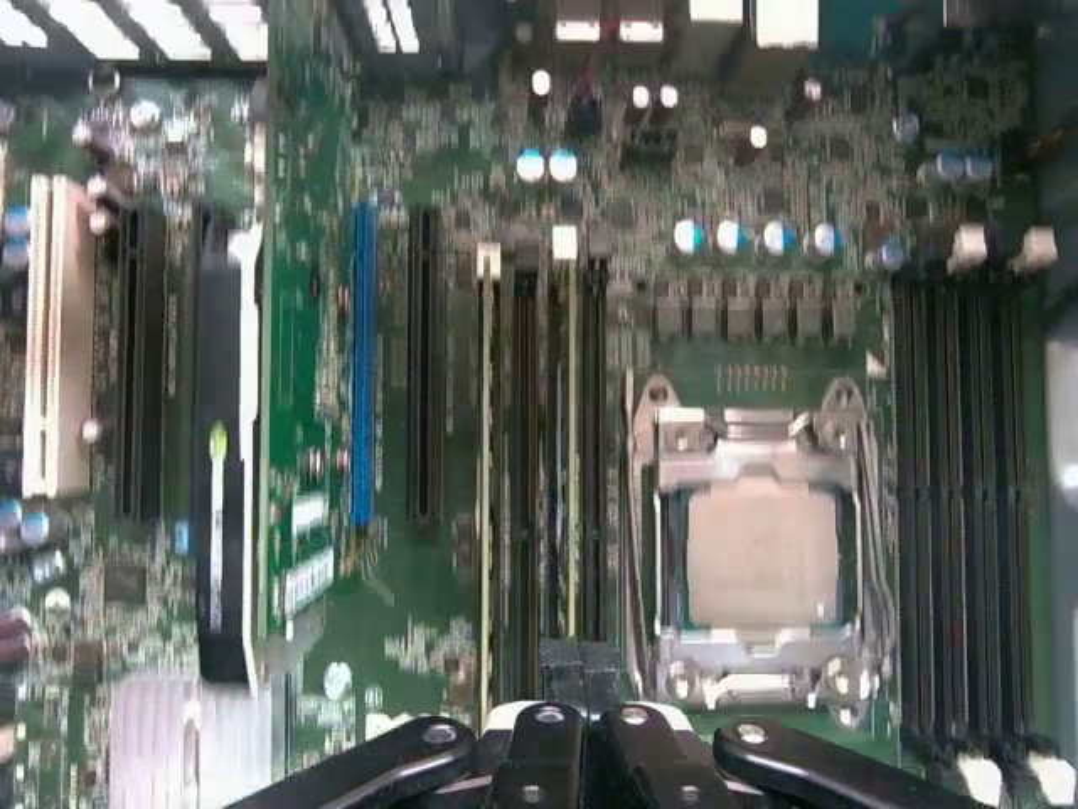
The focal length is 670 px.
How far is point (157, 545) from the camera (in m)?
0.191
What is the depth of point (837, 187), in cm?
20.1
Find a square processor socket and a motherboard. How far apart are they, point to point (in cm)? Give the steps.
Square processor socket: pixel (762, 551), depth ≈ 18.9 cm
Motherboard: pixel (624, 336), depth ≈ 19.7 cm
Offset in the image plane ≈ 7.3 cm
Depth offset = 19.7 − 18.9 = 0.8 cm
Distance = √(offset in the image plane² + depth offset²) = √(7.3² + 0.8²) = 7.3 cm
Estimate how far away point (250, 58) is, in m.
0.192
